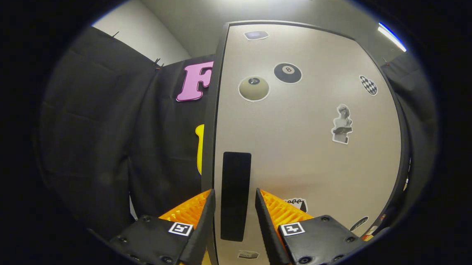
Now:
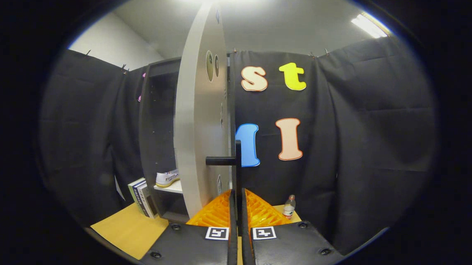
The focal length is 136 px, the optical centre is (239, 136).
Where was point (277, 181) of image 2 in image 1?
hidden
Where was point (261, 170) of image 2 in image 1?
hidden
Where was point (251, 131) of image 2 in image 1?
hidden
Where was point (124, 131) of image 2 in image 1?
[153, 133]
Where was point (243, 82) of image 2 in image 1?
hidden
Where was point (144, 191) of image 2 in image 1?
hidden
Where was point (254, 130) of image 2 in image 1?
hidden
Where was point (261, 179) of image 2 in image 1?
hidden
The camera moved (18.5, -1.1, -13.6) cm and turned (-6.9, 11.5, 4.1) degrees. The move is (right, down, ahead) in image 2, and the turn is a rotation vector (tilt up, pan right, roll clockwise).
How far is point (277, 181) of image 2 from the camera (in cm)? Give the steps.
Match in image 1: hidden, so can't triangulate
Depth by eye ≈ 70.7 cm
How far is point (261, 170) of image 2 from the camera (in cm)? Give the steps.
Match in image 1: hidden, so can't triangulate
Depth by eye ≈ 71.0 cm
